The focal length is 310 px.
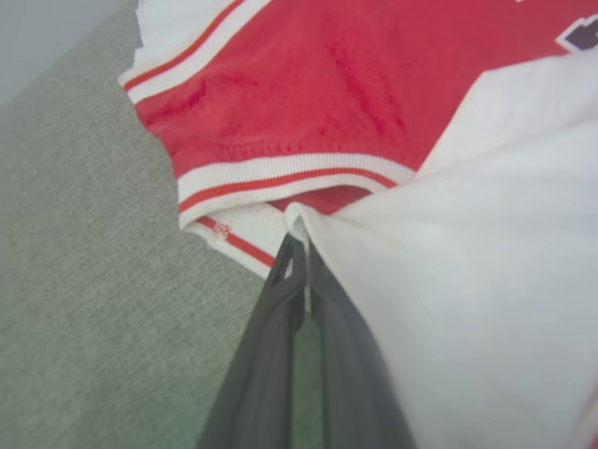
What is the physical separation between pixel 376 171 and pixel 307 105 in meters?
0.039

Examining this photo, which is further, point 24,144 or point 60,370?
point 24,144

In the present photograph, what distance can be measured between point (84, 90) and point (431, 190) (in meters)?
0.204

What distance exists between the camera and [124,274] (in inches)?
5.03

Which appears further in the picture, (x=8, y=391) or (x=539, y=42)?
(x=8, y=391)

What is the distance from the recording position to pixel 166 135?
5.10 inches

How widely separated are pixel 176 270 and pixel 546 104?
5.79 inches

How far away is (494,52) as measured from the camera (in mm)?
106

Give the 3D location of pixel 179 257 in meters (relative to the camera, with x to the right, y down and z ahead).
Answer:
(-0.046, 0.012, 0.122)

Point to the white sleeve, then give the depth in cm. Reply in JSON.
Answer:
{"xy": [517, 249], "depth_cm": 9.0}

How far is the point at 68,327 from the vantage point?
0.129 meters

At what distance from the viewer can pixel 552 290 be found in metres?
0.085

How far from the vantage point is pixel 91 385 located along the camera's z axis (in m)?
0.118

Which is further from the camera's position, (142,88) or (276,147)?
(142,88)

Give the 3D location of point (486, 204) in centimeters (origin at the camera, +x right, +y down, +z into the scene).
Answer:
(6.2, -0.7, 9.5)

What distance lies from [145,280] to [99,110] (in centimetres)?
10.8

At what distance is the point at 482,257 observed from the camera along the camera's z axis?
93 mm

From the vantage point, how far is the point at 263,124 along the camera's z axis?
0.121 metres
